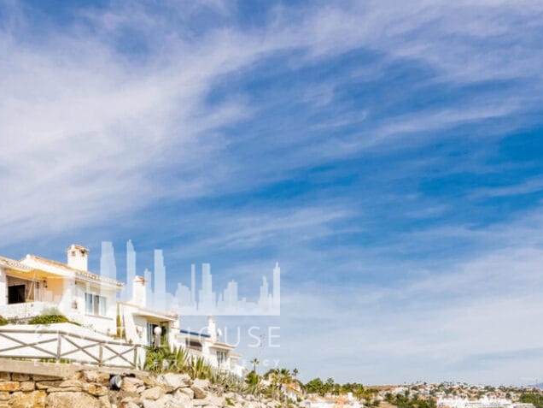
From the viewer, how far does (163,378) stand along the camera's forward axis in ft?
70.6

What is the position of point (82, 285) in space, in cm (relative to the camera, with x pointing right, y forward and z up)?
(-1319, 4716, -562)

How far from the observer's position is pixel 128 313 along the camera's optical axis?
157ft

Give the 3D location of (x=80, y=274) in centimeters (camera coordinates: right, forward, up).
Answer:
(-1308, 4639, -483)

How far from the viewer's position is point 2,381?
55.2 feet

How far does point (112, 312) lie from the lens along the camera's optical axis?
156 ft

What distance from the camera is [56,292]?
1799 inches

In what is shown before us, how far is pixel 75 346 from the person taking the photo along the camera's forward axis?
20.0 meters

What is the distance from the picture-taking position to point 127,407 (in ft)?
60.2

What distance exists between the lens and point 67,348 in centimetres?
2303

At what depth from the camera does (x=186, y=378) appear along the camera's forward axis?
2325cm
